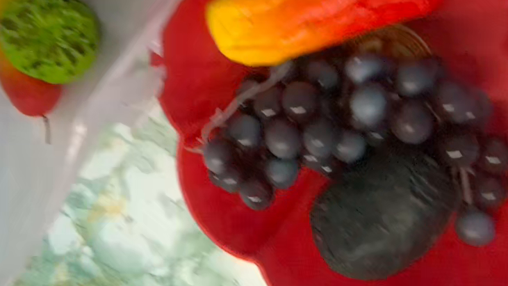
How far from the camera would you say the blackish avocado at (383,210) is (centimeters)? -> Approximately 21.8 centimeters
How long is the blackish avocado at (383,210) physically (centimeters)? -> Approximately 7.1 centimeters
